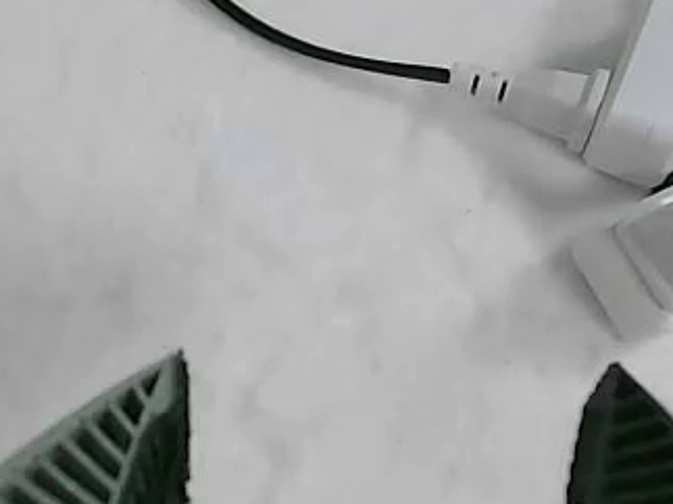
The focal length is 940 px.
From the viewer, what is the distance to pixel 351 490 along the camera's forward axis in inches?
8.65

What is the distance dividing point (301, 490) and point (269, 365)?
0.098ft

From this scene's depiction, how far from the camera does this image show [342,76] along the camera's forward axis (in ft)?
0.84

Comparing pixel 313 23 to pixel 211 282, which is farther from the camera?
pixel 313 23

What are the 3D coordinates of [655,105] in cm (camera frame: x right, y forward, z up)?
(7.4, 22.8, 3.5)

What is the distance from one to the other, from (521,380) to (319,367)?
48mm

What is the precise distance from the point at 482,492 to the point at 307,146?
0.10 m

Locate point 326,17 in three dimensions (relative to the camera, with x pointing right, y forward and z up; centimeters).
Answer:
(-0.3, 26.3, 6.6)

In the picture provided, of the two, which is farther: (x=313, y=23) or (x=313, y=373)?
(x=313, y=23)

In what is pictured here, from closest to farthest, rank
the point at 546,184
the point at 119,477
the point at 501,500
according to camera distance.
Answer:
the point at 119,477, the point at 501,500, the point at 546,184

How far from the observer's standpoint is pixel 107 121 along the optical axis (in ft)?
0.81

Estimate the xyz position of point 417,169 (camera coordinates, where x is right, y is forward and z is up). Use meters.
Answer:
(0.021, 0.249, 0.022)

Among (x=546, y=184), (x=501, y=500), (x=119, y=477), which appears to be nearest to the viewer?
(x=119, y=477)

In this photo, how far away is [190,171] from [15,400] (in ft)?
0.24

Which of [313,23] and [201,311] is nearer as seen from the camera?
[201,311]

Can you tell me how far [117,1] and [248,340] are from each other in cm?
10.6

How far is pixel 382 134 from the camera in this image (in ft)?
0.82

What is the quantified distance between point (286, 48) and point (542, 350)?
0.10 meters

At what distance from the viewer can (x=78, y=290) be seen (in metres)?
0.23

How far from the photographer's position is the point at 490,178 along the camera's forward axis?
0.25 meters

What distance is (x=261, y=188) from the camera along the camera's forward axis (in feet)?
0.80

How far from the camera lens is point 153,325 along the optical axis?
9.00 inches

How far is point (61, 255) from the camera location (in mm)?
233
